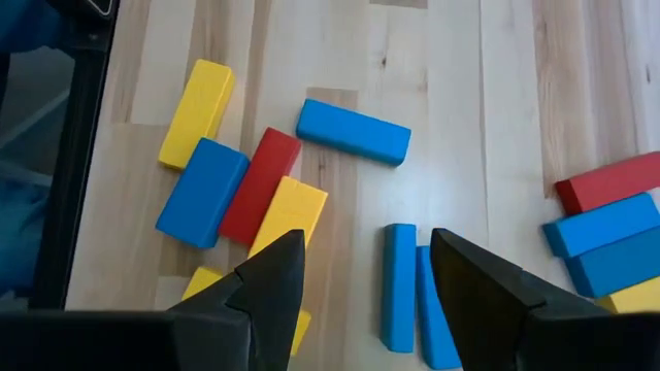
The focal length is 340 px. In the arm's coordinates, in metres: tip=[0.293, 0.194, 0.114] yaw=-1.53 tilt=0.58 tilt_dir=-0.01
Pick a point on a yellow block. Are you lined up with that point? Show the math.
Yellow block: at (286, 218)
Spot straight below the gripper: (344, 252)
Error right in the picture ~ -0.036 m
Error up in the picture ~ 0.018 m
Picture right, in the arm's axes = (cos(yaw), sin(yaw)) = (cos(-1.53), sin(-1.53)) = (0.041, -0.999)
Picture up, in the arm's axes = (-sin(yaw), cos(yaw)) = (0.999, 0.041)
Move = error right * picture right + error up * picture up = -0.036 * (0.041, -0.999) + 0.018 * (0.999, 0.041) = (0.017, 0.037) m
Goal = tip + move = (0.293, 0.194) + (0.017, 0.037) = (0.310, 0.231) m
Length of the move = sqrt(0.017**2 + 0.037**2) = 0.041 m
Lined up (within 0.02 m)? 0.041 >= 0.02, so no
